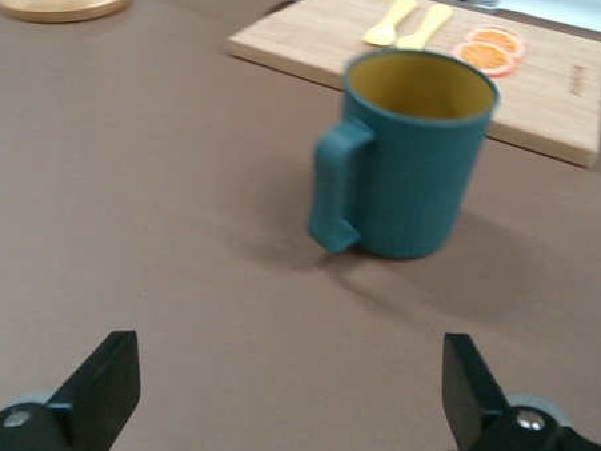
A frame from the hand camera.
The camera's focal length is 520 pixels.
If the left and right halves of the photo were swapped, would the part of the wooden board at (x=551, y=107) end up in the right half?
no
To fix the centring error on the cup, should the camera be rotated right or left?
right
